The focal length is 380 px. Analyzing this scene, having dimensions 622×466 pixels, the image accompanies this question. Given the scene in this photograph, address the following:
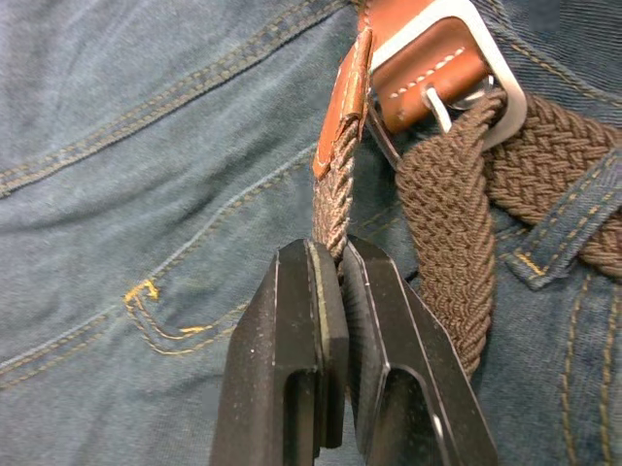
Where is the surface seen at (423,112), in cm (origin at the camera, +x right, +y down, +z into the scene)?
(3.1, -3.3, 10.5)

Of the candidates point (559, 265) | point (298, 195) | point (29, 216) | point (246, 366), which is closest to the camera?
point (246, 366)

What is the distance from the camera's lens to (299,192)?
0.429ft

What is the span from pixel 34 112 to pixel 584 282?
0.228 m

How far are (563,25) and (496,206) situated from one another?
0.178ft

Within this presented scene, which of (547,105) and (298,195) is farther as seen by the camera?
(298,195)

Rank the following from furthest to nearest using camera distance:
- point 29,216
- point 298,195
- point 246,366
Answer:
point 29,216 → point 298,195 → point 246,366

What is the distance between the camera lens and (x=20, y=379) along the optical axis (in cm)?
16.9

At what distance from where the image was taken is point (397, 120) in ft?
0.356

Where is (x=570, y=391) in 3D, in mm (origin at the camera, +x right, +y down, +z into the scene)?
(63, 39, 91)

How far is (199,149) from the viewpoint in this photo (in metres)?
0.144

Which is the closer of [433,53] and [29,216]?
[433,53]

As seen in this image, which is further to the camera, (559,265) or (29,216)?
(29,216)

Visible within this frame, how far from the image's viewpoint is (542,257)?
0.316 ft

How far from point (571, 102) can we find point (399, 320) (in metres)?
0.086

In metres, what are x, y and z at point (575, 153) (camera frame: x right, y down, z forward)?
(0.067, -0.020, 0.095)

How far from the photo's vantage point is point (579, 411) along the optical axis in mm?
90

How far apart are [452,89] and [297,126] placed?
0.053 m

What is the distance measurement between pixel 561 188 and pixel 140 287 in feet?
0.481

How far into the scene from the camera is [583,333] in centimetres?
9.1

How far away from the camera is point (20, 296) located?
172 mm

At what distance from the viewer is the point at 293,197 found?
131 millimetres

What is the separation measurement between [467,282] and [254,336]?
0.195 feet
